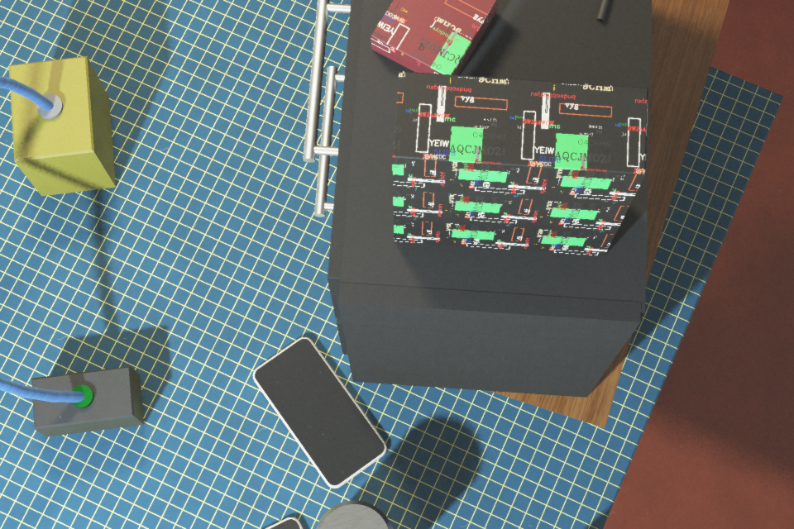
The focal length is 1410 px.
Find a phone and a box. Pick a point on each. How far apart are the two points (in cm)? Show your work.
Phone: pixel (319, 412), depth ≈ 142.2 cm
Box: pixel (515, 162), depth ≈ 93.2 cm
Offset in the image plane ≈ 26.9 cm
Depth offset = 142.2 - 93.2 = 49.0 cm
Distance = sqrt(offset in the image plane^2 + depth offset^2) = sqrt(26.9^2 + 49.0^2) = 55.9 cm
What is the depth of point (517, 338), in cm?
119.3
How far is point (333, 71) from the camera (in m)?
1.429
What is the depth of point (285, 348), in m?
1.441
